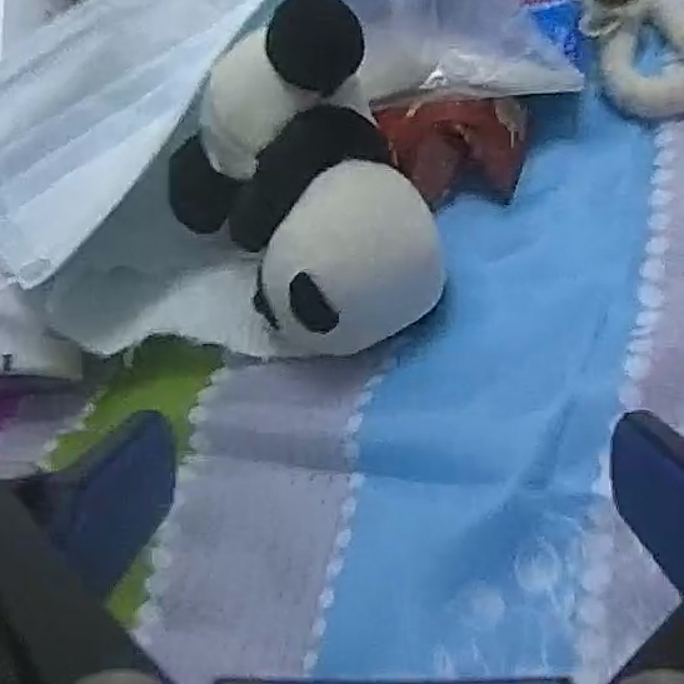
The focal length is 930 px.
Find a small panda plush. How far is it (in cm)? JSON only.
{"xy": [285, 163], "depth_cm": 27.9}
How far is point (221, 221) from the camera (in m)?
0.314
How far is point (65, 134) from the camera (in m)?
0.308
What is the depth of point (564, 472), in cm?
24.4
